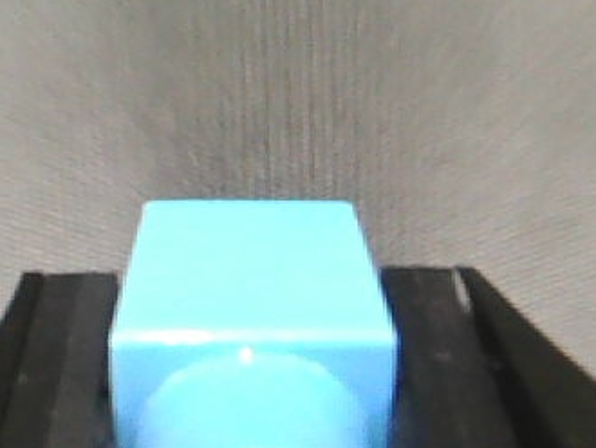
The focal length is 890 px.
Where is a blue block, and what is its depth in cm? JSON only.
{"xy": [255, 342], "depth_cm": 8.6}
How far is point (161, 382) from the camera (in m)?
0.09
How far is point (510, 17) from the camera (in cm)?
19.2
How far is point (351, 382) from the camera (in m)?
0.09
